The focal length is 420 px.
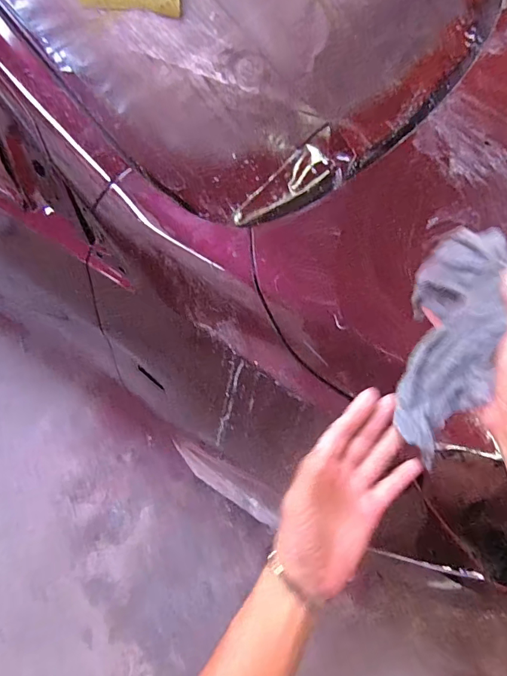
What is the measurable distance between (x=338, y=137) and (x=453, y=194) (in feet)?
0.688

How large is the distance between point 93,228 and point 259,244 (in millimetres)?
263

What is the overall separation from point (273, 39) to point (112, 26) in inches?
9.82

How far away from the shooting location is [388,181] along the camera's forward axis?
2.160 feet

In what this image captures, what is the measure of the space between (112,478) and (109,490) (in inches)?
1.44

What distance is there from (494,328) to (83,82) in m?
0.567

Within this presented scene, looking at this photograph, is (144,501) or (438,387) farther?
(144,501)

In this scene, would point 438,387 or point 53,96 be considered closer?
point 438,387

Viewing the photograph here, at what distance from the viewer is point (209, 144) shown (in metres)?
0.609

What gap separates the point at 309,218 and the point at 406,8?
0.570 meters

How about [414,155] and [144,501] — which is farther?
[144,501]

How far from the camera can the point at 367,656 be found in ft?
3.926

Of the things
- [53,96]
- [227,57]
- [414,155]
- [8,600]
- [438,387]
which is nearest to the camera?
[438,387]

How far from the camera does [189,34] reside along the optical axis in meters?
0.590

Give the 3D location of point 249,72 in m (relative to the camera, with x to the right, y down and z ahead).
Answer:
(-0.007, -0.400, 0.619)

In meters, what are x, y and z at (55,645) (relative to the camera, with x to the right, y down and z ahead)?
(-0.517, 0.802, 1.158)

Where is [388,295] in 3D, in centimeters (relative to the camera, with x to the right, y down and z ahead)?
(18.7, -5.9, 57.8)

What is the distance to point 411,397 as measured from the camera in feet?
1.375

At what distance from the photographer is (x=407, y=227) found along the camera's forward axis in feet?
2.079

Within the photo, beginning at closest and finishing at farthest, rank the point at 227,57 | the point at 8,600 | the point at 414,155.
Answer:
the point at 227,57 < the point at 414,155 < the point at 8,600

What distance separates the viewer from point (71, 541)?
1294 millimetres

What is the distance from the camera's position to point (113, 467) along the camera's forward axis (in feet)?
4.619

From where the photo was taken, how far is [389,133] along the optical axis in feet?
2.467
